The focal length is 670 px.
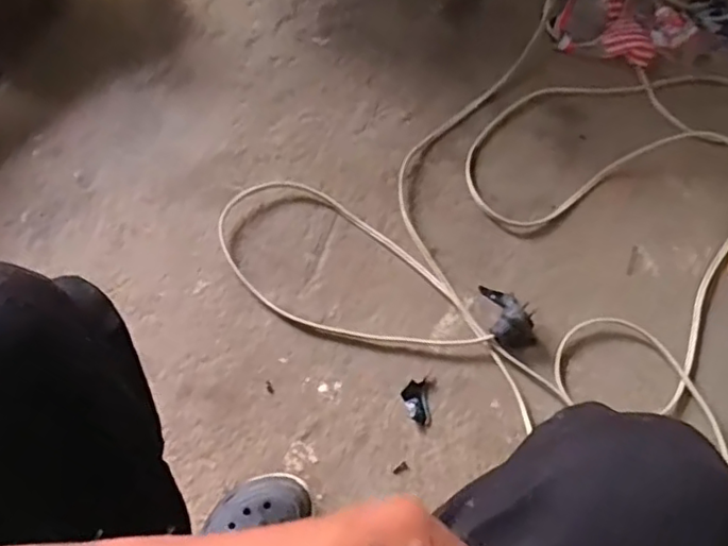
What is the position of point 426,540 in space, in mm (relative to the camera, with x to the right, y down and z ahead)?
(21, 90, 222)

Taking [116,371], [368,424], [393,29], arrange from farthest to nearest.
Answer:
[393,29] > [368,424] > [116,371]

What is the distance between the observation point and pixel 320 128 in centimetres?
84.2

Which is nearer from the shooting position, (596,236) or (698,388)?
(698,388)

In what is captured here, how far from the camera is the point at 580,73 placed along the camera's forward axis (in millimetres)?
866

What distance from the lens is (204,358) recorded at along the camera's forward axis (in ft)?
2.409

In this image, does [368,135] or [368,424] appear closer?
[368,424]

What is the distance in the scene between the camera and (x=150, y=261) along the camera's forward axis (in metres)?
0.778

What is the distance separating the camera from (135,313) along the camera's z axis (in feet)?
2.469

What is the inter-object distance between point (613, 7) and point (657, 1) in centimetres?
5.5

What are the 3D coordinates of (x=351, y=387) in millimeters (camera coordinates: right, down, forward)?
(-14, 123, 718)

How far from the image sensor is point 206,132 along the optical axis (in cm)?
84.3

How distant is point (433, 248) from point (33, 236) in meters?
0.457

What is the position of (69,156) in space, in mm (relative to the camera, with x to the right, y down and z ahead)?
(-346, -136, 810)

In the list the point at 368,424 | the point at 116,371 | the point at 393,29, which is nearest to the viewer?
the point at 116,371

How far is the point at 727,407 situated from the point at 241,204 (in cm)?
58.9

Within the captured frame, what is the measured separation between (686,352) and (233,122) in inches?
23.45

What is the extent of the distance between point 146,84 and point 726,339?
30.04 inches

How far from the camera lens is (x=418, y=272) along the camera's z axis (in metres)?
0.765

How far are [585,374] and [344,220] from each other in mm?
322

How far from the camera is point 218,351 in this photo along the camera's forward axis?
0.736 metres

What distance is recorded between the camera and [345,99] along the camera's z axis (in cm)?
86.1

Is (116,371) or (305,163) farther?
(305,163)
